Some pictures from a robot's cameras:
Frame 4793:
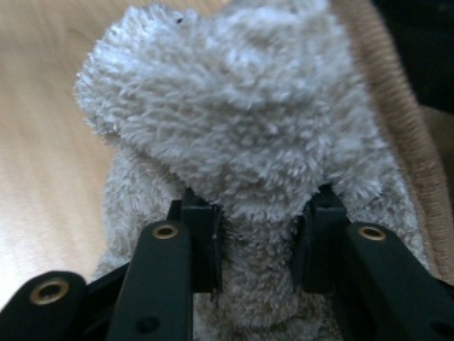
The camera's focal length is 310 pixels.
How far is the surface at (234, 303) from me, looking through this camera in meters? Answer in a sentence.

The distance between the lens and the surface at (234, 303) is 0.095 m.

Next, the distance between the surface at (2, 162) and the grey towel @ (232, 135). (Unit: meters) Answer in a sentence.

Going straight from the surface at (2, 162) to the grey towel @ (232, 135) covers 0.131 m.

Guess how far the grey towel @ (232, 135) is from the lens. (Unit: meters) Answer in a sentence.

In this image, the depth of the grey towel @ (232, 135) is roughly 0.082 m.

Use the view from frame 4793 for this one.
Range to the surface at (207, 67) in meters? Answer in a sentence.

By my estimate, the surface at (207, 67) is 0.083 m from the camera.

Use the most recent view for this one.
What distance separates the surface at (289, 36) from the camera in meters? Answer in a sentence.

The surface at (289, 36) sits 0.084 m from the camera.

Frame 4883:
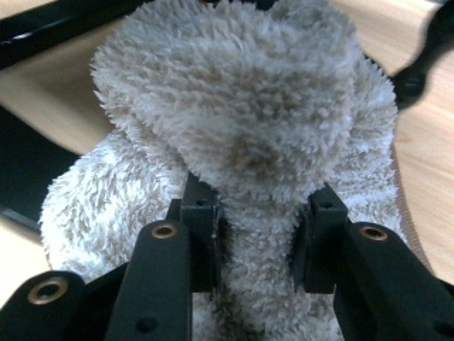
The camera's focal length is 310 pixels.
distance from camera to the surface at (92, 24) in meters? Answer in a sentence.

The distance between the camera and the surface at (92, 24) comes out to 0.223 m.

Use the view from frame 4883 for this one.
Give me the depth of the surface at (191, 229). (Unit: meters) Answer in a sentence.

The range from the camera to the surface at (191, 229) is 0.079 m.

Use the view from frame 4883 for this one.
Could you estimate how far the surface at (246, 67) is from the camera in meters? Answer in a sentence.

From the lens, the surface at (246, 67) is about 0.088 m away.

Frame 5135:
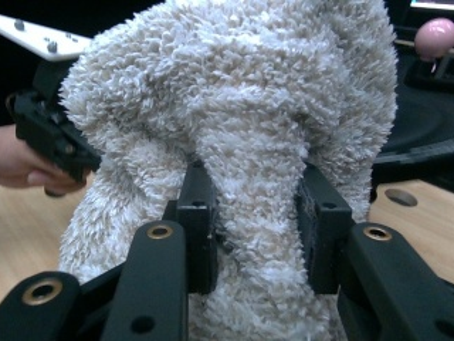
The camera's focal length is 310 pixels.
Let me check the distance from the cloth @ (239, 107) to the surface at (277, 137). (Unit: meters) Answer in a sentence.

The direct distance between the cloth @ (239, 107) and the surface at (277, 137) works out to 0.014 m.

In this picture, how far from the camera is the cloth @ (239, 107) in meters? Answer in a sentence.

Measured from the camera, the cloth @ (239, 107) is 0.086 m away.

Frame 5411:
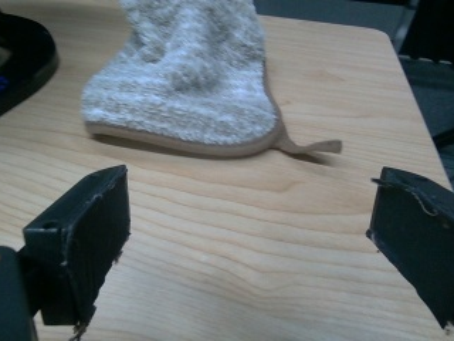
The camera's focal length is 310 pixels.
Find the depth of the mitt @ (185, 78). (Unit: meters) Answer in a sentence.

The mitt @ (185, 78) appears at a camera distance of 0.201 m.

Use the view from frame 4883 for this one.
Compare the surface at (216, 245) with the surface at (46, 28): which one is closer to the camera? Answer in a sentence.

Between the surface at (46, 28) and the surface at (216, 245), the nearer to the camera turns out to be the surface at (216, 245).

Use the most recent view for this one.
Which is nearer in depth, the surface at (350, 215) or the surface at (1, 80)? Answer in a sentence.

Of the surface at (350, 215) and the surface at (1, 80), the shallower in depth is the surface at (350, 215).

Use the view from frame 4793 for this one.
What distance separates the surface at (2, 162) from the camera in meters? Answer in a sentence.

By my estimate, the surface at (2, 162) is 0.148 m from the camera.

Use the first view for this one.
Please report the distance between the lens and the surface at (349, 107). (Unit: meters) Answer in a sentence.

Looking through the camera, the surface at (349, 107) is about 0.087 m away.

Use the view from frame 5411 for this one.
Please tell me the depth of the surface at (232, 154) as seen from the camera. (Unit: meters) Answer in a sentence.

The surface at (232, 154) lies at roughly 0.198 m from the camera.

